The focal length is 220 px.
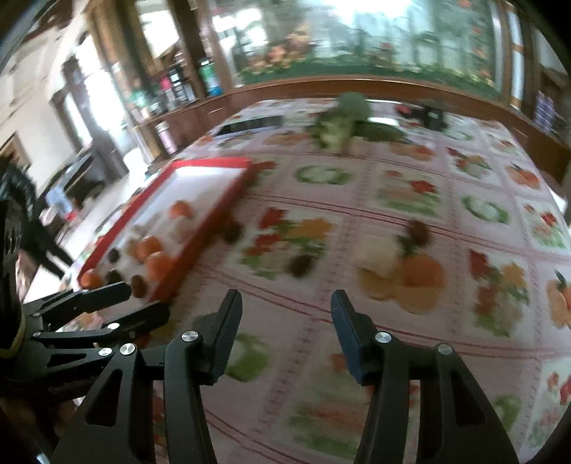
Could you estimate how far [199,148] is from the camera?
0.47m

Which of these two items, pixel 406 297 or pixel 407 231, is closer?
pixel 406 297

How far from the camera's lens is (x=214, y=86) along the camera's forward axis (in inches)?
46.69

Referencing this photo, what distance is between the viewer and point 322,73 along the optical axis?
977 mm

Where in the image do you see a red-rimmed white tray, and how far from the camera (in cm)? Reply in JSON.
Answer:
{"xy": [213, 165], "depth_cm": 35.0}

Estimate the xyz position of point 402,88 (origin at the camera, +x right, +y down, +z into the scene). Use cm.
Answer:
(61.9, -77.7, 81.8)

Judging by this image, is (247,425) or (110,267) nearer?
(247,425)

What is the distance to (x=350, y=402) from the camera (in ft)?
0.39

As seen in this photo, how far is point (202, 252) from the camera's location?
24.5 cm

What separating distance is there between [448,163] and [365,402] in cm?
34.8

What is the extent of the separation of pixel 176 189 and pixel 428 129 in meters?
0.52

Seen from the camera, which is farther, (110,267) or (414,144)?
(414,144)

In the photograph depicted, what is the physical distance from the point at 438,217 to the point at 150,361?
11.00 inches

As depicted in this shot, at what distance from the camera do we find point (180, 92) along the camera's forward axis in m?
1.37

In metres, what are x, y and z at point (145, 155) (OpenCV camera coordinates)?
(-1.409, -0.846, 1.797)

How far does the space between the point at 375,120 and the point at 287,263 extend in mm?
394

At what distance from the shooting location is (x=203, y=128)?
1353mm

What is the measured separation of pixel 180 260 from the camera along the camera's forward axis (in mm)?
212
